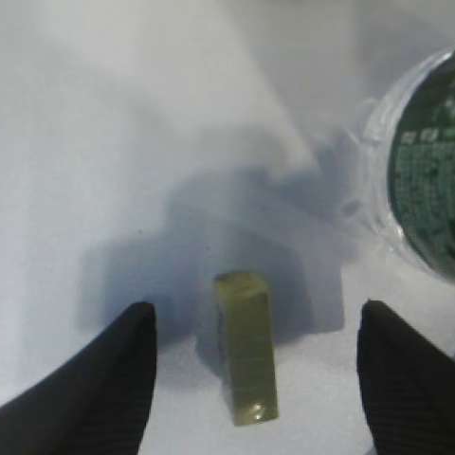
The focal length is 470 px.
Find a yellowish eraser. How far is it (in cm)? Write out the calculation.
Position in the image: (244, 293)
Edges: (240, 272), (255, 422)
Size in the image = sqrt((255 - 240)^2 + (422 - 272)^2) = 151 px
Actual size ≈ 3.6 cm
Distance from the camera = focal length * actual size / size in the image = 470 * 3.6 / 151 = 11.2 cm
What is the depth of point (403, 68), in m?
0.129
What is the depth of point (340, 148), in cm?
12.9
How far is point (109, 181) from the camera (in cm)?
12.2
